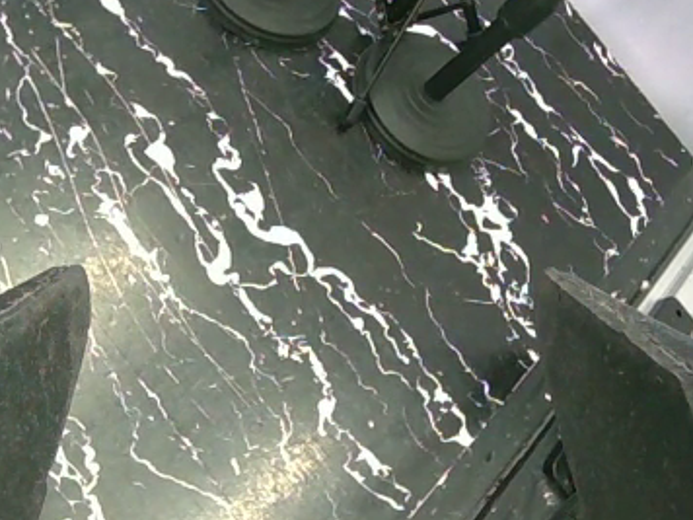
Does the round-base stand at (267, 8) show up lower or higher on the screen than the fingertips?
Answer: higher
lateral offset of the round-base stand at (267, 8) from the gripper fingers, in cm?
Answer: left by 3.5
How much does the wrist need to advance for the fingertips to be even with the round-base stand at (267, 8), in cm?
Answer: 34.1
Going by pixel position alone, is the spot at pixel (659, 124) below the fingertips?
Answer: no
